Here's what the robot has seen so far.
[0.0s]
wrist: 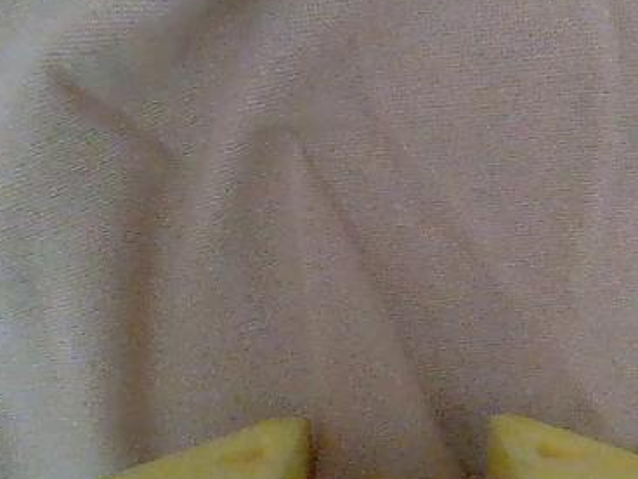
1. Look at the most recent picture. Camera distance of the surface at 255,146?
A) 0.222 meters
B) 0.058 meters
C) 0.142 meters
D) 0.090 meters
D) 0.090 meters
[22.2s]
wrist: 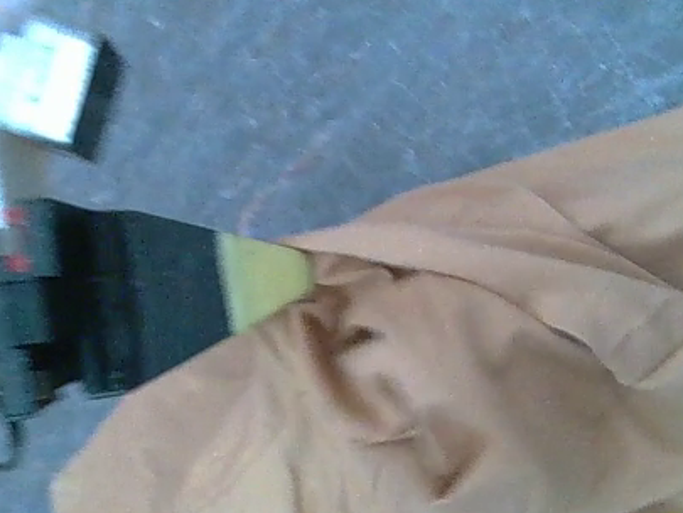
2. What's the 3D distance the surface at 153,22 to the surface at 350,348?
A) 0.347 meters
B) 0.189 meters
A) 0.347 meters
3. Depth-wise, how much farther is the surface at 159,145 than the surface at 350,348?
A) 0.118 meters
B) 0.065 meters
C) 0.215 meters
C) 0.215 meters
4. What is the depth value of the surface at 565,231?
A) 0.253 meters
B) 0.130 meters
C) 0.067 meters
A) 0.253 meters
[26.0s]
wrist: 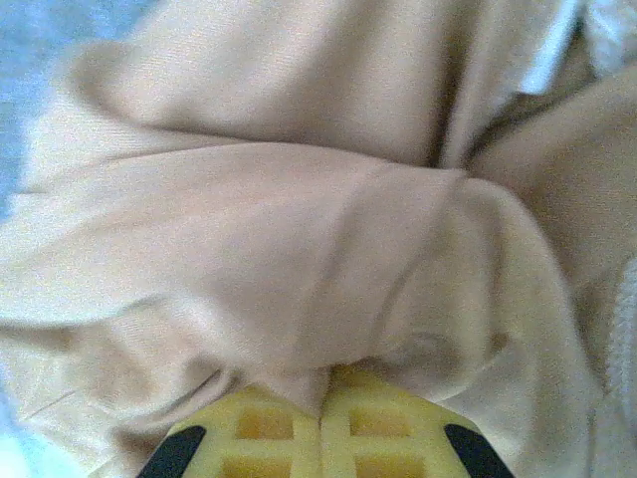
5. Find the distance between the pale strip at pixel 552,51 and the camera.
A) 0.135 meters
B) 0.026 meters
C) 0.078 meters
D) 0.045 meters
C) 0.078 meters
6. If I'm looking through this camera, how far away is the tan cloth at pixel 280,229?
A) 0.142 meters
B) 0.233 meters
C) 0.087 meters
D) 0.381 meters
C) 0.087 meters
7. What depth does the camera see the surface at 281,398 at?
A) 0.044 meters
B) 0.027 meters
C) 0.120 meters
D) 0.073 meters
D) 0.073 meters
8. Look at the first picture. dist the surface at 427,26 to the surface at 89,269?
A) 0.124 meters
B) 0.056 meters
B) 0.056 meters
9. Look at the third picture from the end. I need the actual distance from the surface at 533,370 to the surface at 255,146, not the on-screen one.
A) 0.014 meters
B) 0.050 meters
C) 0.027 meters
B) 0.050 meters
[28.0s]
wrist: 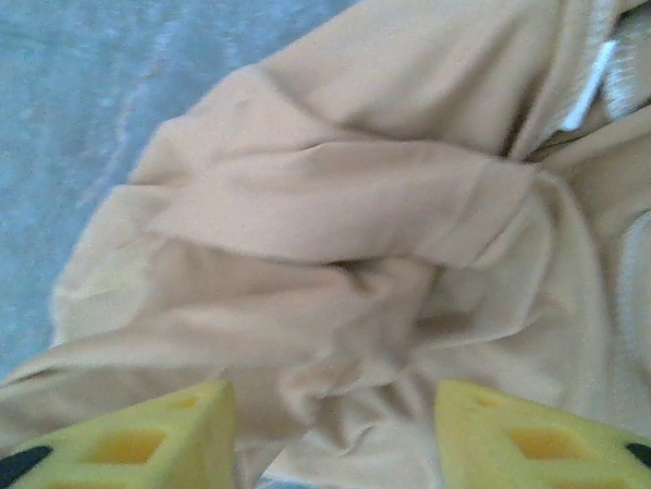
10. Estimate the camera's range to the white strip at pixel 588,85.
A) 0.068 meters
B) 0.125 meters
B) 0.125 meters
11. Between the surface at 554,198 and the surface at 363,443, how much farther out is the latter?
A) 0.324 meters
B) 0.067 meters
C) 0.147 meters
B) 0.067 meters
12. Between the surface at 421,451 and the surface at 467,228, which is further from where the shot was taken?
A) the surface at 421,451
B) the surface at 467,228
A) the surface at 421,451
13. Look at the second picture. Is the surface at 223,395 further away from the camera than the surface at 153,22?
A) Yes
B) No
B) No
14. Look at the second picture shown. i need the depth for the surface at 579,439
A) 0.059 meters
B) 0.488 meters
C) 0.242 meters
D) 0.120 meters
C) 0.242 meters
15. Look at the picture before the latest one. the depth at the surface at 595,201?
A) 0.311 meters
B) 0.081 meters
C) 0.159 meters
B) 0.081 meters
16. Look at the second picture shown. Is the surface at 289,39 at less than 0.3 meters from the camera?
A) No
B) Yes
A) No
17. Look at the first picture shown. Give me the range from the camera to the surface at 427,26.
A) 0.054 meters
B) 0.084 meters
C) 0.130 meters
B) 0.084 meters
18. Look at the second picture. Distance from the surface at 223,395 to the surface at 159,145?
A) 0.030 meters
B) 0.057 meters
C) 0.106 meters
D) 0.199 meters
D) 0.199 meters
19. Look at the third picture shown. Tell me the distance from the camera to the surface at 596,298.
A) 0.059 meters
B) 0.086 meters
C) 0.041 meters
B) 0.086 meters
